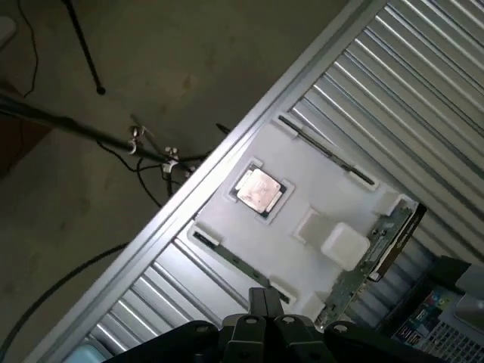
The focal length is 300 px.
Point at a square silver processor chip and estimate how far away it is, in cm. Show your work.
Position in the image: (259, 190)
Edges: (242, 178), (275, 202)
Apparent span = √((275 − 242)² + (202 − 178)²) = 41 px
Real span ≈ 4.8 cm
Distance = focal length × real span / apparent span = 300 × 4.8 / 41 = 35.1 cm
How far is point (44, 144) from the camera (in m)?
1.252
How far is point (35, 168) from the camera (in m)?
1.249
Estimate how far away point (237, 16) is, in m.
1.261
